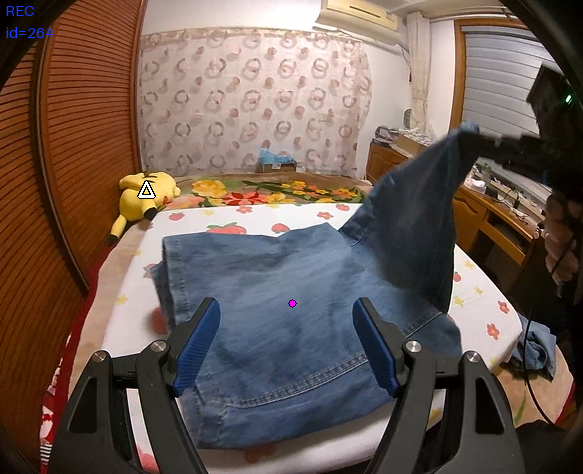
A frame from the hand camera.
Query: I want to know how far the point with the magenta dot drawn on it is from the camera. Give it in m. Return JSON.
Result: {"result_m": 0.23}
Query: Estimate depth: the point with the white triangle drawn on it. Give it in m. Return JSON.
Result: {"result_m": 0.88}
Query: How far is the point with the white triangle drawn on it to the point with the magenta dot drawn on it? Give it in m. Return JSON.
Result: {"result_m": 0.97}
